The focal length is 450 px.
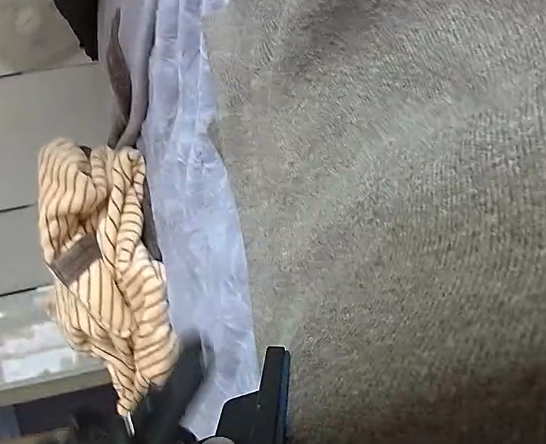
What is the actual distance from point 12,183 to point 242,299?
1.876 metres

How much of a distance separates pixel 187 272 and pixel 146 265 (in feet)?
0.521

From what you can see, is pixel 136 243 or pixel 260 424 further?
pixel 136 243

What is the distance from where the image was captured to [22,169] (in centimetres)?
184.2

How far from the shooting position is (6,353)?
1.609 metres

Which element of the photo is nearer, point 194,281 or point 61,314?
point 194,281

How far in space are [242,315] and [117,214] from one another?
0.400 meters

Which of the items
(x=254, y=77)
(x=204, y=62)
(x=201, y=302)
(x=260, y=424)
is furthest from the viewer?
(x=201, y=302)

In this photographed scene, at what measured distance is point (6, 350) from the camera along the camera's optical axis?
161.1cm

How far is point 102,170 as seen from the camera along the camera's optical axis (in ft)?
2.323

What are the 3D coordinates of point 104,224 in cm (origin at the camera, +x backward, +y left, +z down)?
(-68.6, 27.4, 0.2)

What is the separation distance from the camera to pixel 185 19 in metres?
0.386

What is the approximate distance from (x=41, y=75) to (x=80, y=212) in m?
1.783

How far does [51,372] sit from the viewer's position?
168.0 centimetres

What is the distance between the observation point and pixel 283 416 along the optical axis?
9.2 cm

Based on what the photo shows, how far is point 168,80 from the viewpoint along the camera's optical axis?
487mm

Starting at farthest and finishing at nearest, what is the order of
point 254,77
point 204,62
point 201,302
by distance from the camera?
1. point 201,302
2. point 204,62
3. point 254,77

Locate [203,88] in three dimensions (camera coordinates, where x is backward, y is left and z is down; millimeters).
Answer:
(-392, 64, -122)

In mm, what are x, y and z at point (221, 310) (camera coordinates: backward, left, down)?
(-423, 50, 85)

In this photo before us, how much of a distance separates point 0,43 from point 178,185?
1.969 metres

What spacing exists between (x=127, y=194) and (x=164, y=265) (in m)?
0.151

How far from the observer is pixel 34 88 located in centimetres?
197.8
